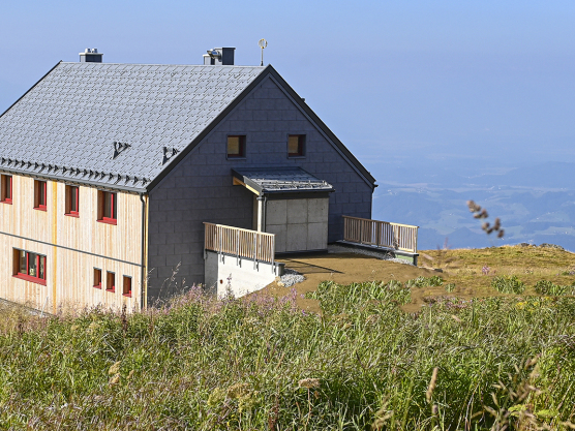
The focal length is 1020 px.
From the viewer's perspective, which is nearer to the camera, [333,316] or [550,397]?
[550,397]

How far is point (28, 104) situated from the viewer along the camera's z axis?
34729 millimetres

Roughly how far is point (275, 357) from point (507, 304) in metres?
5.13

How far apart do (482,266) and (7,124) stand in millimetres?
16368

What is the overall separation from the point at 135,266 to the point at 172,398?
752 inches

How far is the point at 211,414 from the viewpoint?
808 cm

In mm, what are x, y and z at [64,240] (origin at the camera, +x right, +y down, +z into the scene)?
(-6593, 733, 29889)

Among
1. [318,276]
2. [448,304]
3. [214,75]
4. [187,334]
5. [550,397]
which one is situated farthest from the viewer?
[214,75]

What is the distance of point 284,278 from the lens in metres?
24.8

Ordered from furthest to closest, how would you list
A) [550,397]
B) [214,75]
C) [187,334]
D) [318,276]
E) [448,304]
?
1. [214,75]
2. [318,276]
3. [448,304]
4. [187,334]
5. [550,397]

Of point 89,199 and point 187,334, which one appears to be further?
point 89,199

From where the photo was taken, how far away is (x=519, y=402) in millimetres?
8638

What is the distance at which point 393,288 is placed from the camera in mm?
20340

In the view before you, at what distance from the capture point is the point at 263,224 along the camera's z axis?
2778 centimetres

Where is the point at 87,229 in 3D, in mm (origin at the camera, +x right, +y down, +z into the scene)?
(-5734, 413, 28970)

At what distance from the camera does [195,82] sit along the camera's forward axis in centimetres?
3059

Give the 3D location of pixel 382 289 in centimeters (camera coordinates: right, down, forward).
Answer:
(177, 139, 1915)

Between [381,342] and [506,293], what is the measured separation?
10060 millimetres

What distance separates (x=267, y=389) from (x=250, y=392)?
0.18 meters

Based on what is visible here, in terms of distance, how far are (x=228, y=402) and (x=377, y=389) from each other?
139 centimetres

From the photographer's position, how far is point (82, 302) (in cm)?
2937

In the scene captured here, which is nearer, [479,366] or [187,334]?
[479,366]

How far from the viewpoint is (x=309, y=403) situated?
7.97 metres
